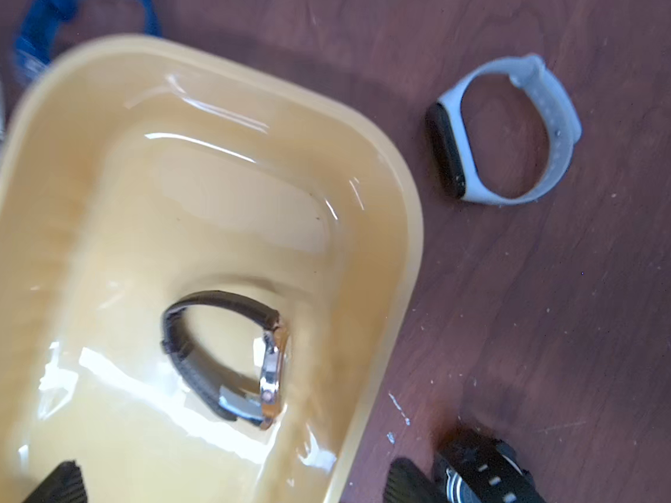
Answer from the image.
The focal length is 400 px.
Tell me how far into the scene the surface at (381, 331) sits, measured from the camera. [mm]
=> The surface at (381, 331) is at a depth of 158 mm.
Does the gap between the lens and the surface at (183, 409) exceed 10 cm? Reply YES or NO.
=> YES
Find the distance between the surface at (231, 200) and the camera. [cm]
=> The range from the camera to the surface at (231, 200) is 20.2 cm.
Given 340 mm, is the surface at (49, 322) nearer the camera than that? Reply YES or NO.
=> YES
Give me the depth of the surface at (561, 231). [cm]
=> The distance from the camera to the surface at (561, 231) is 24.5 cm.
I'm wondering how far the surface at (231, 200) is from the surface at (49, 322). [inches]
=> The real-world distance between the surface at (49, 322) and the surface at (231, 200) is approximately 4.5 in.
